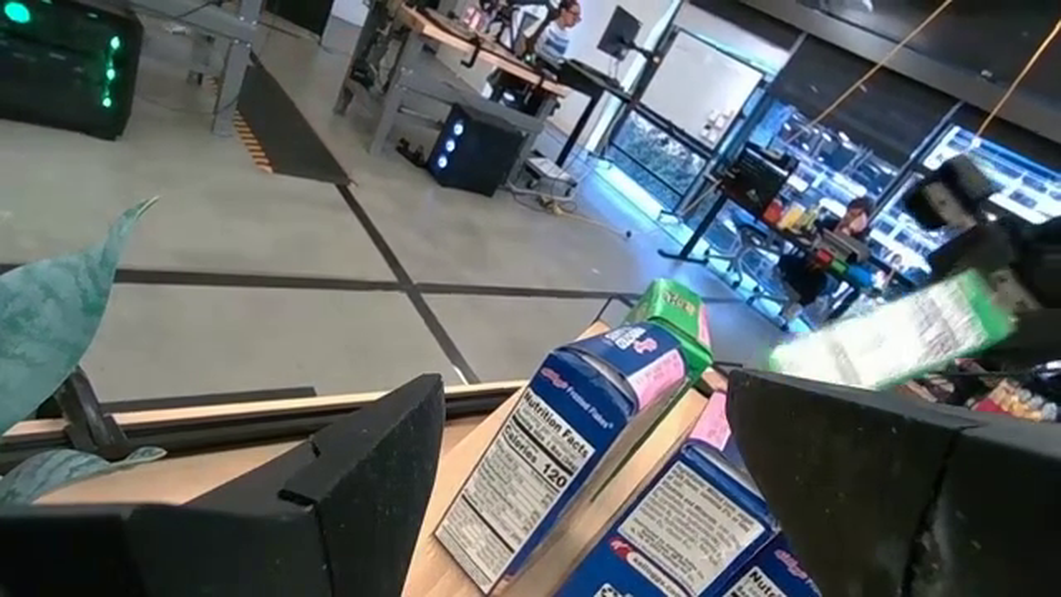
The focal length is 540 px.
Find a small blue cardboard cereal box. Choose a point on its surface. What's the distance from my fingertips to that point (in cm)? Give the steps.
Where the fingertips would meet: pixel (586, 396), depth ≈ 11.0 cm
Small blue cardboard cereal box: pixel (605, 382), depth ≈ 20.0 cm
Ahead = object depth - fingertip depth = 20.0 - 11.0 = 9.0 cm
Right of the fingertips ≈ 1.6 cm
Down from the fingertips ≈ 1.1 cm
Straight-line distance = √(ahead² + right² + down²) = √(9.0² + 1.6² + 1.1²) = 9.2 cm
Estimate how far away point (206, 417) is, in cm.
39.0
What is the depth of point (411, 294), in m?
1.937
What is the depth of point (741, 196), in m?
3.522
